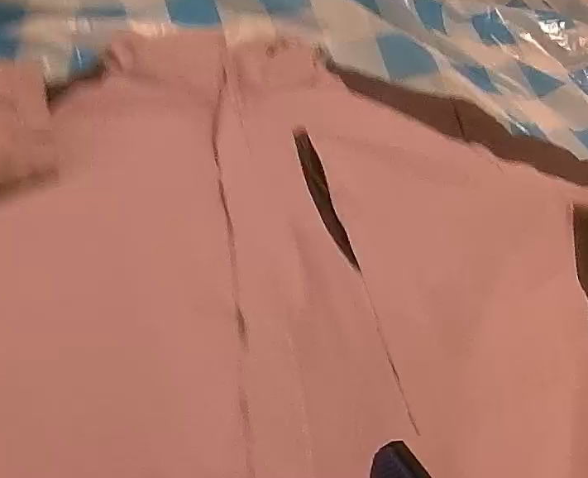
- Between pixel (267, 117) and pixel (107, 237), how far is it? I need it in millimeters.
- 171 millimeters
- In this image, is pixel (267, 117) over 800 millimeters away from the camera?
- nope
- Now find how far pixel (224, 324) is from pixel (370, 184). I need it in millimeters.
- 153 millimeters
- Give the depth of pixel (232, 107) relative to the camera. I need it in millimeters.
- 394 millimeters
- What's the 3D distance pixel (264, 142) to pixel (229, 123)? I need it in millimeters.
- 32 millimeters
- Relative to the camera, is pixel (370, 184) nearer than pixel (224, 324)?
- nope
